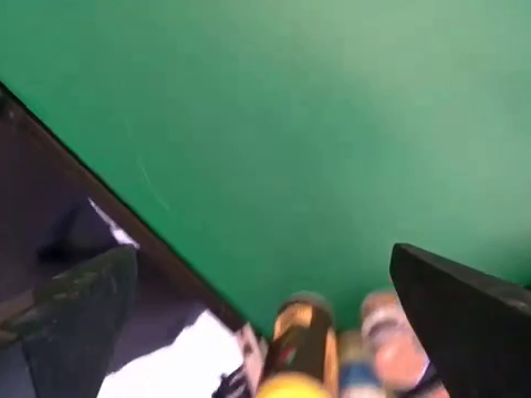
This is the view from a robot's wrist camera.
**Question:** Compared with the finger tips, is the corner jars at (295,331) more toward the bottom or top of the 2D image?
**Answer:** bottom

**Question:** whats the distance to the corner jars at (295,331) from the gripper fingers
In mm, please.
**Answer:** 159

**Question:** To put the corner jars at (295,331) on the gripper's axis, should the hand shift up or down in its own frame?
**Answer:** down

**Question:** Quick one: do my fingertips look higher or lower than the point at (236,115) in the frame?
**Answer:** lower

